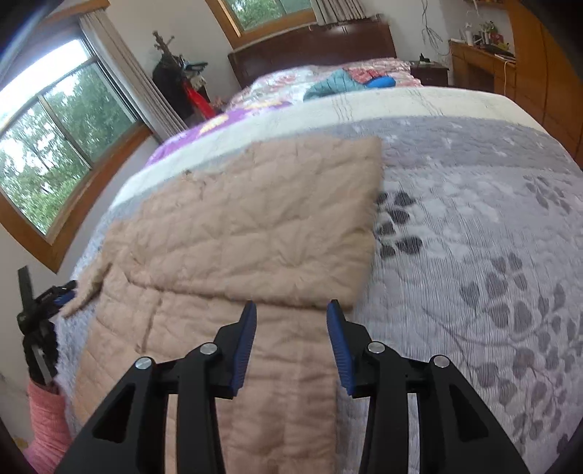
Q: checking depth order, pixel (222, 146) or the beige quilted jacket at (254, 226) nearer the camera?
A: the beige quilted jacket at (254, 226)
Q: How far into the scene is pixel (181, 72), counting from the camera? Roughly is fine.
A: about 1422 mm
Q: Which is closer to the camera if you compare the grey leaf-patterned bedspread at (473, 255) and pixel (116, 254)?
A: the grey leaf-patterned bedspread at (473, 255)
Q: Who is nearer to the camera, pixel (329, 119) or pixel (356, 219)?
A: pixel (356, 219)
